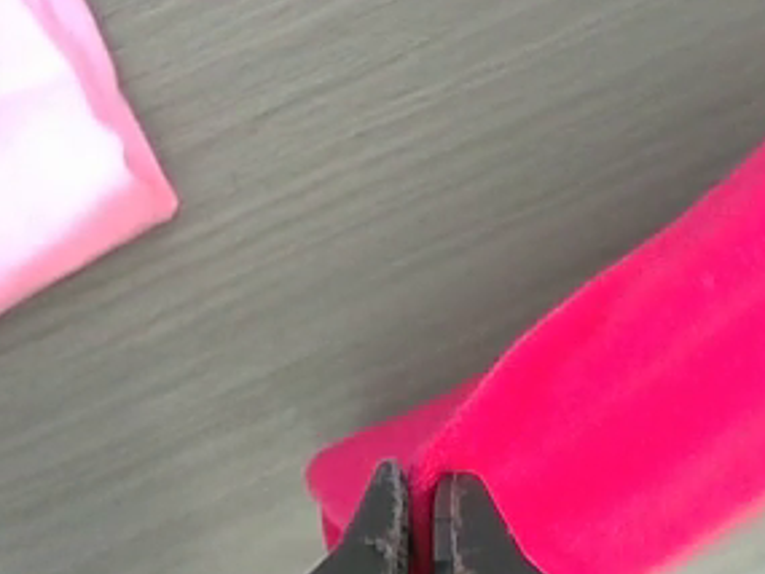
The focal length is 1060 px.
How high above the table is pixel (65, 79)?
It's 4.1 cm up.
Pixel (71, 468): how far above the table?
Its height is 0.0 cm.
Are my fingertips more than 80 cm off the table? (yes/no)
No
